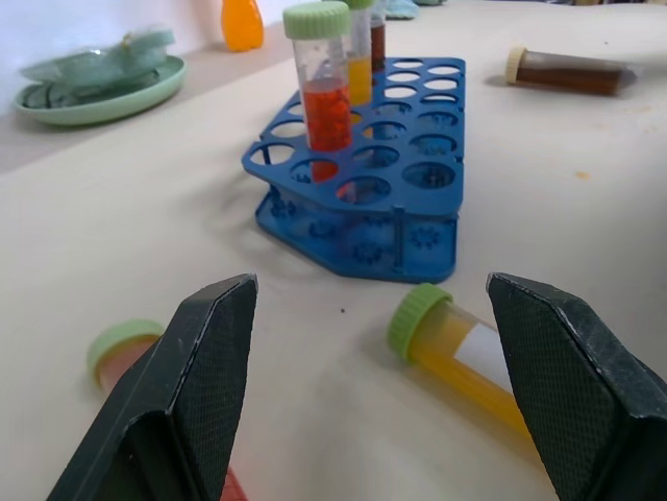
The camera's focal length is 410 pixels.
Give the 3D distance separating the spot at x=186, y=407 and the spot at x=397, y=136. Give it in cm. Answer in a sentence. That's roughly 21.8 centimetres.
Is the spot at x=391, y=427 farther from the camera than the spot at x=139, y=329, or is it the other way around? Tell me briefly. The spot at x=139, y=329, by depth.
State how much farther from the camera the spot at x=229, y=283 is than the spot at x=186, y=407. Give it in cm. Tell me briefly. Looks like 3.2 centimetres.
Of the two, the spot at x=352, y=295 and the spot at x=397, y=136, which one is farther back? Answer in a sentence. The spot at x=397, y=136 is further away.
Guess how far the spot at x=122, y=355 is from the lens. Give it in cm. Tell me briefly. Somewhere near 16.9 centimetres.
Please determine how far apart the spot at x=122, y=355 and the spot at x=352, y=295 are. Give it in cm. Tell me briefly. ~10.7 centimetres
